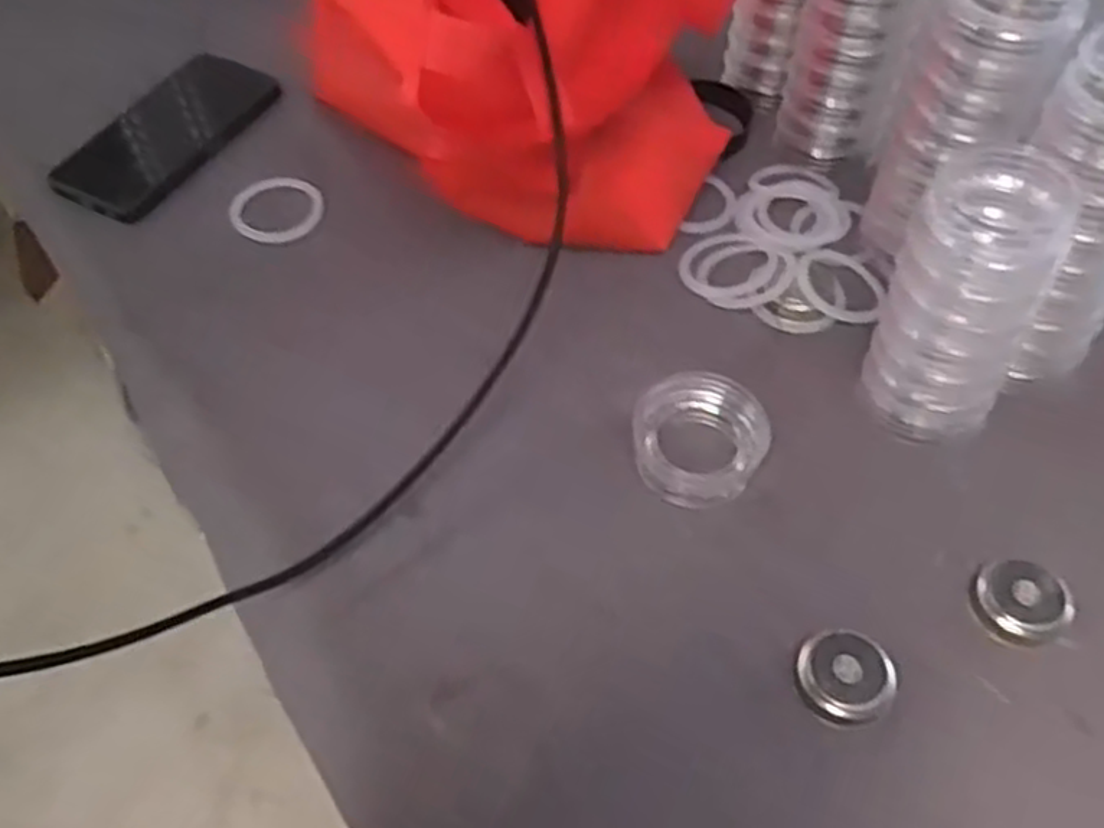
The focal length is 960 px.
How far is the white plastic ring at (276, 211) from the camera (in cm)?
64.4
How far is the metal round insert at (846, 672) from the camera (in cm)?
44.2
